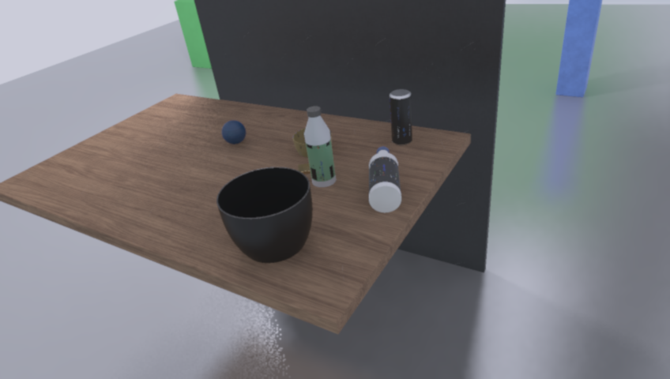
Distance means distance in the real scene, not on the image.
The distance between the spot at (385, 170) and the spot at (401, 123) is 227 mm.
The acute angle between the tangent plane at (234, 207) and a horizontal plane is 83°.
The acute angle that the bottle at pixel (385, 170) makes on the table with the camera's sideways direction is 86°.
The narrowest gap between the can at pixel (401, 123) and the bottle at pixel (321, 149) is 200 mm.
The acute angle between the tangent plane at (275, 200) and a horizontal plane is 77°.
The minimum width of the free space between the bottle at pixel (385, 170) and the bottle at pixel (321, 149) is 80 mm.
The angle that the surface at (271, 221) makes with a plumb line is 0°.
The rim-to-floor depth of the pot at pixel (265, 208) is 120 mm.
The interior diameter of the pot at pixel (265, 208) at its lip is 168 mm.
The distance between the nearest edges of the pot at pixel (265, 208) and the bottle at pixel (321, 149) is 120 mm.
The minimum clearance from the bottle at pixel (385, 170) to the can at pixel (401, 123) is 89 mm.
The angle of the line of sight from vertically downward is 58°.
